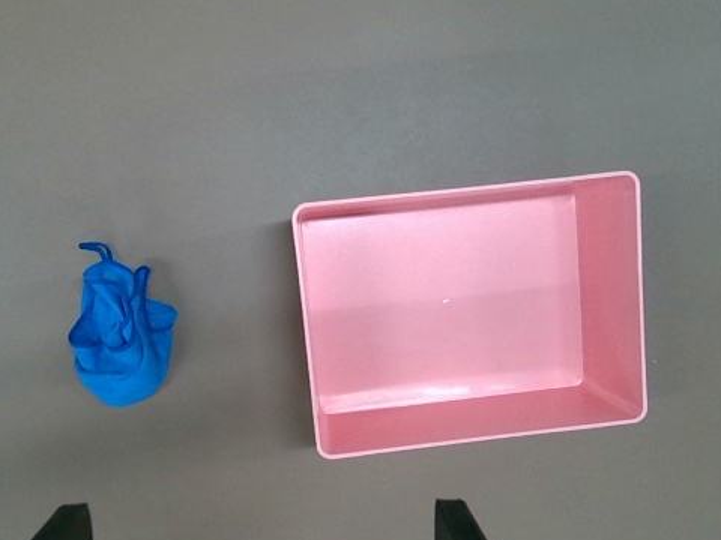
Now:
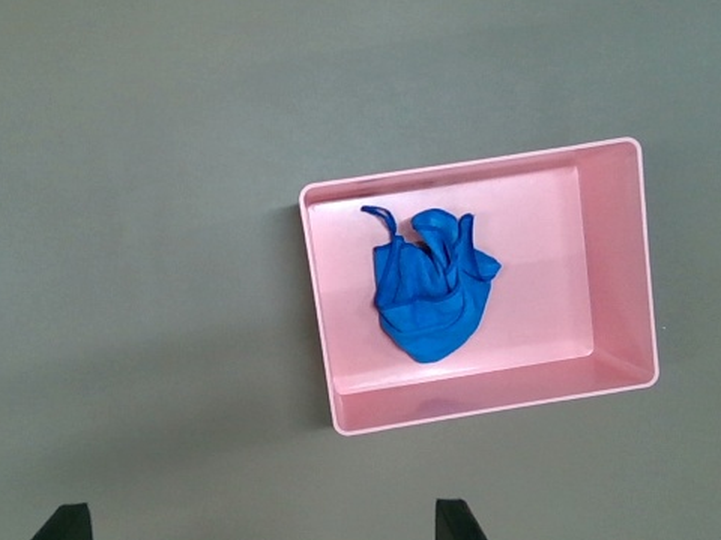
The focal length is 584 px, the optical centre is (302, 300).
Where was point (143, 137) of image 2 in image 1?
[137, 144]
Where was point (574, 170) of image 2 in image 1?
[572, 199]
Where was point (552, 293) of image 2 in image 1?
[543, 321]
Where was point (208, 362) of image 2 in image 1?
[192, 375]
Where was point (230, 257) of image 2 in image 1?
[220, 270]
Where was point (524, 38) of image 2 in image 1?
[528, 63]
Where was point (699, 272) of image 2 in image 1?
[692, 307]
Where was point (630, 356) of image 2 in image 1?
[619, 389]
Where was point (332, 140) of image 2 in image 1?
[329, 157]
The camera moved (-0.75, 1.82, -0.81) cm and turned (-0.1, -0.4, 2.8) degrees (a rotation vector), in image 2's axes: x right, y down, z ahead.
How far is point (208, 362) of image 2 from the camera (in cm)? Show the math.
Match in image 1: (192, 375)
Lens distortion: small
Without the rotation = (192, 375) rotated by (0.1, 0.4, -2.8) degrees = (200, 379)
Shift in y = 379 - 362 = 17 px
Pixels from centre = 379 - 300 = 79 px
Depth = (focal length × move down - pixels from centre × move ahead) / shift = (584 × 1.82 - 79 × (-0.81)) / 17 = (1062.88 - (-63.99)) / 17 = 1126.87 / 17 = 66.3 cm
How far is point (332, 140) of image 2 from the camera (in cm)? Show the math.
Match in image 1: (329, 157)
Lens distortion: small
Without the rotation = (329, 157) rotated by (0.1, 0.4, -2.8) degrees = (326, 155)
Shift in y = 155 - 140 = 15 px
Pixels from centre = 155 - 300 = -145 px
Depth = (focal length × move down - pixels from centre × move ahead) / shift = (584 × 1.82 - (-145) × (-0.81)) / 15 = (1062.88 - 117.45) / 15 = 945.43 / 15 = 63.0 cm
